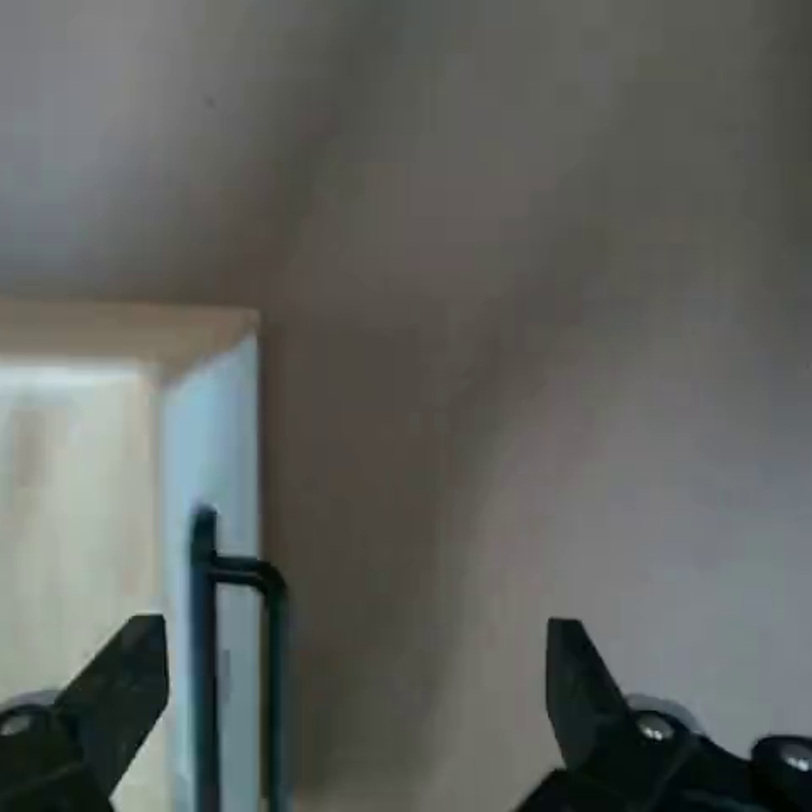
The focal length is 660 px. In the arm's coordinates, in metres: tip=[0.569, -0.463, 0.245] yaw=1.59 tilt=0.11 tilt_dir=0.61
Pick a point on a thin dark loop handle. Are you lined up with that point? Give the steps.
Thin dark loop handle: at (207, 672)
Where the gripper would land: (363, 411)
Error right in the image: about -0.057 m
Error up in the image: about -0.059 m
Image right, in the arm's axes = (cos(yaw), sin(yaw)) = (cos(1.59), sin(1.59)) = (-0.019, 1.000)
Image up, in the arm's axes = (-sin(yaw), cos(yaw)) = (-1.000, -0.019)
Move = error right * image right + error up * image up = -0.057 * (-0.019, 1.000) + (-0.059) * (-1.000, -0.019) = (0.060, -0.056) m
New position = tip + move = (0.569, -0.463) + (0.060, -0.056) = (0.629, -0.519) m
Distance to move = sqrt(0.060^2 + (-0.056)^2) = 0.082 m
Lined up (within 0.02 m)? 0.082 >= 0.02, so no
